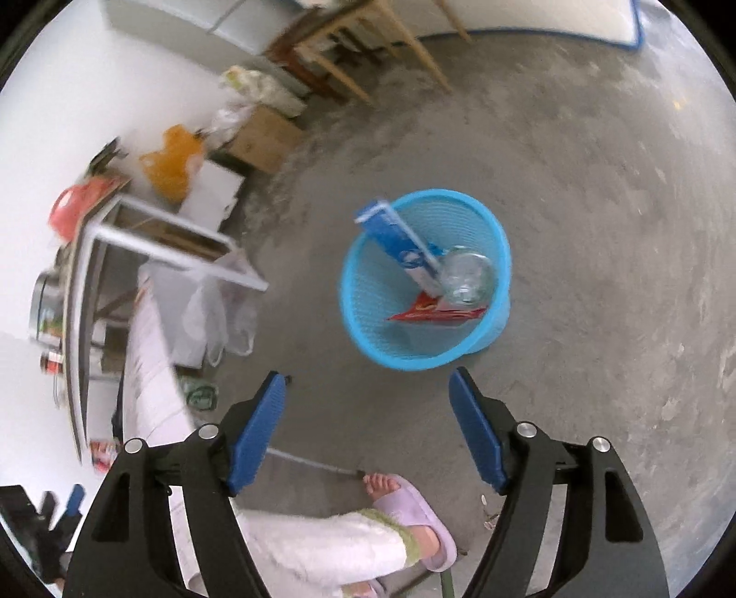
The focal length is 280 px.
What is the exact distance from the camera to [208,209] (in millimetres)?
1370

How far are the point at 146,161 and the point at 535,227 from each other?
174.4 cm

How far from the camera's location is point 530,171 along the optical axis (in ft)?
1.554

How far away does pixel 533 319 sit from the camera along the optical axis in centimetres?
42.8

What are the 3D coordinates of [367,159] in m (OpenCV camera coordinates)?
(0.008, -0.460, 0.821)

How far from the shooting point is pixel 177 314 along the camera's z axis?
1.220 m

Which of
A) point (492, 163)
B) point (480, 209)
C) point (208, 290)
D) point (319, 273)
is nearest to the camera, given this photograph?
point (480, 209)

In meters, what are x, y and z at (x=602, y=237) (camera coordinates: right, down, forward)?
(0.424, -0.118, 0.360)

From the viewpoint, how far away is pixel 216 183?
132.9 cm

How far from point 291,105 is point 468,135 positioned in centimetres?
117.9

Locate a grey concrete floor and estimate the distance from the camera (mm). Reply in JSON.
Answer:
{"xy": [575, 230], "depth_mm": 398}

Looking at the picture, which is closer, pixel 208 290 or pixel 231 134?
pixel 231 134

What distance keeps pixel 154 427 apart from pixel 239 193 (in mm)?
1625

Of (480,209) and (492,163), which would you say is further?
(492,163)

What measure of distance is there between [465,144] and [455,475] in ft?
2.443

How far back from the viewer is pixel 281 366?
2.814ft

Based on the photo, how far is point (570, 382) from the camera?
0.361 metres

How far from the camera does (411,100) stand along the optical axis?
2.506 ft

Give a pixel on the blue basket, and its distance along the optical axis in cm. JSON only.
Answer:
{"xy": [368, 331], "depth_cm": 41.6}
